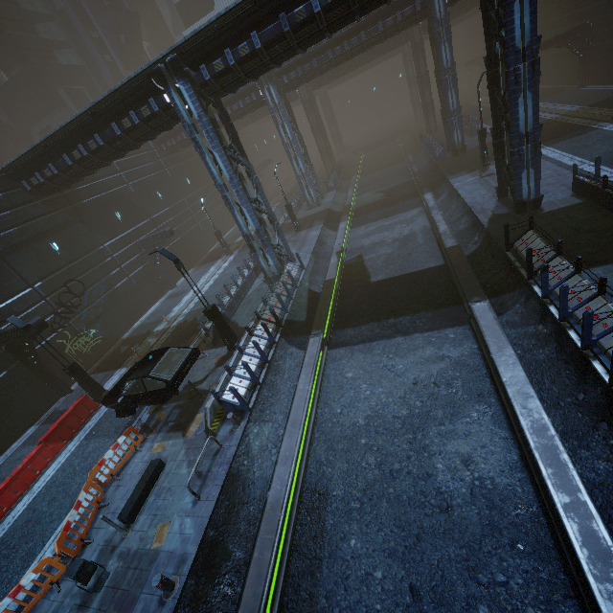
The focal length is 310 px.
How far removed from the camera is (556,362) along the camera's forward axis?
342 inches

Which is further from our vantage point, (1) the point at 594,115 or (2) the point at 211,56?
(1) the point at 594,115

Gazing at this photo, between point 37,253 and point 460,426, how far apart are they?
24.6m

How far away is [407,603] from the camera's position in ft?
20.6

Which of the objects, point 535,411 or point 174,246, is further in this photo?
point 174,246

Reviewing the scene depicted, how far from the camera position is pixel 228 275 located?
24.9 m

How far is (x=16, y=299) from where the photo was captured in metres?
17.5

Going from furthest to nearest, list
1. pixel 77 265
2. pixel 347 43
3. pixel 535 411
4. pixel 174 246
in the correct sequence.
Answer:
pixel 174 246
pixel 347 43
pixel 77 265
pixel 535 411

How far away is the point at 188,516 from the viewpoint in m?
8.60

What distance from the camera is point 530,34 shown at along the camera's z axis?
11180 mm

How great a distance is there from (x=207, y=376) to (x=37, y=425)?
10.9m

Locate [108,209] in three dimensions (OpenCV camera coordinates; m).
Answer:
(-15.78, -7.76, 24.45)

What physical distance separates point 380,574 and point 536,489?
400 centimetres

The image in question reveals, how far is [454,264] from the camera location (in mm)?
14125

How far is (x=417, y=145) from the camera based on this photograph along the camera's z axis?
129ft

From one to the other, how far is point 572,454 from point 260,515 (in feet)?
26.6

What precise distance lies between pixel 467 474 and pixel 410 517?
1803 mm

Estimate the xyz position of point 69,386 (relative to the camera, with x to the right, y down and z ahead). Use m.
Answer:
(-14.54, 4.90, 18.80)

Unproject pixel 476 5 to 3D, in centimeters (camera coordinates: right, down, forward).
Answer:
(1777, -3148, 3203)

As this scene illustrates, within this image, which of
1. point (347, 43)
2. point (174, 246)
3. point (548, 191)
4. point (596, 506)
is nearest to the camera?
point (596, 506)

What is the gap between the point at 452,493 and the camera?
752 centimetres

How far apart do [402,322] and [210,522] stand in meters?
9.97
